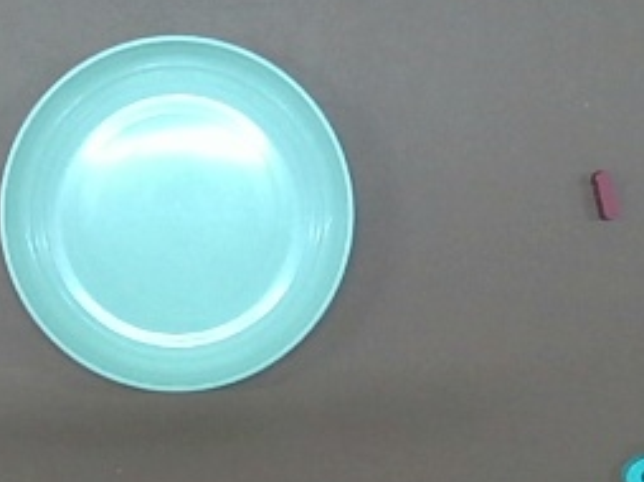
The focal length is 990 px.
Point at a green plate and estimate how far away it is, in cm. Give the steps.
Position in the image: (173, 178)
Endpoints: (176, 36), (176, 389)
Apparent size = 389 − 36 = 353 px
True size ≈ 19.7 cm
Depth = focal length × true size ÷ apparent size = 990 × 19.7 ÷ 353 = 55.2 cm
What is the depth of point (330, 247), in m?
0.557
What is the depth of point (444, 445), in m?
0.590
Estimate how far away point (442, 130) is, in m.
0.568
